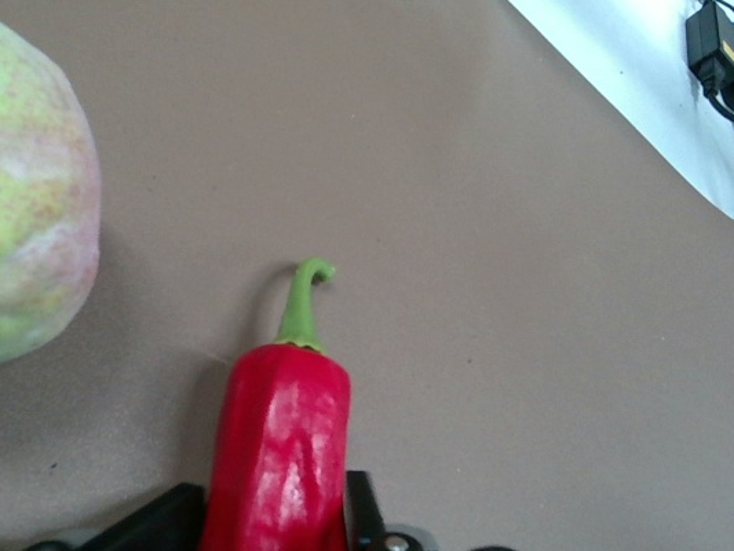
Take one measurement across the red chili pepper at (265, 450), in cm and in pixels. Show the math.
Actual size: about 3.4 cm
Edge pixels: (216, 450), (344, 450)
Apparent size = 344 - 216 = 128 px
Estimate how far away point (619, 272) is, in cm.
32.4
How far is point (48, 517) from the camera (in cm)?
13.0
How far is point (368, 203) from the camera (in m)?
0.23
